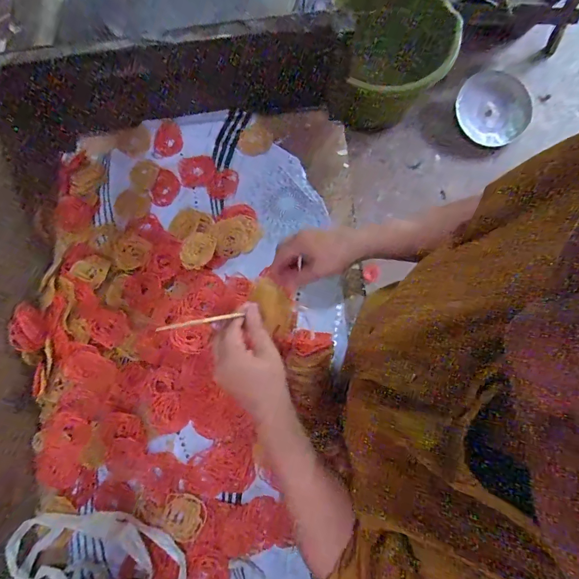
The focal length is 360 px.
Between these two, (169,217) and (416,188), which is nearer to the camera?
(169,217)

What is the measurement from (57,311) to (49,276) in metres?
0.062

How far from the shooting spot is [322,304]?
59.6cm

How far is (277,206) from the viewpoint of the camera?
640 millimetres

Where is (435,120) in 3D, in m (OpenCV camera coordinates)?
(0.586, -0.677, 1.446)

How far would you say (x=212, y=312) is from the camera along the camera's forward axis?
0.591 m

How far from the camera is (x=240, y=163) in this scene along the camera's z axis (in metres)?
0.674

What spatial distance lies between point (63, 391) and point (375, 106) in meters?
1.374

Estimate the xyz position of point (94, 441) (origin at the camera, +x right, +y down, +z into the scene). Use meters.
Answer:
(-0.301, 0.234, 0.557)

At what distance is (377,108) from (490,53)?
1.573 feet

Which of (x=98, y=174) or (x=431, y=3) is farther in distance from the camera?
(x=431, y=3)

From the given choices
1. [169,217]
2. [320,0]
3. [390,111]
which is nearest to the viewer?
[169,217]

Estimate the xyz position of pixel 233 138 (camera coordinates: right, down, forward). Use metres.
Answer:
(-0.105, -0.283, 0.679)

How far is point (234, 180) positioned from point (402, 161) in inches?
38.80

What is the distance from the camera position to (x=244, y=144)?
0.677 metres

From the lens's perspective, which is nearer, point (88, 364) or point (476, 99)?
point (88, 364)

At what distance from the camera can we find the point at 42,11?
750 mm

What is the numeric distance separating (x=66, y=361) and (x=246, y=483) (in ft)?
1.107

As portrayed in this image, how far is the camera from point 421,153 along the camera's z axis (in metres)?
1.425

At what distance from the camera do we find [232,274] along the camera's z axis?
0.616 m

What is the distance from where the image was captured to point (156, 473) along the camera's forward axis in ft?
1.804

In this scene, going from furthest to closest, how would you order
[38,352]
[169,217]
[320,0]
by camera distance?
[320,0] > [169,217] > [38,352]

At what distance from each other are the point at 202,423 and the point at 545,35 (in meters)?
1.758
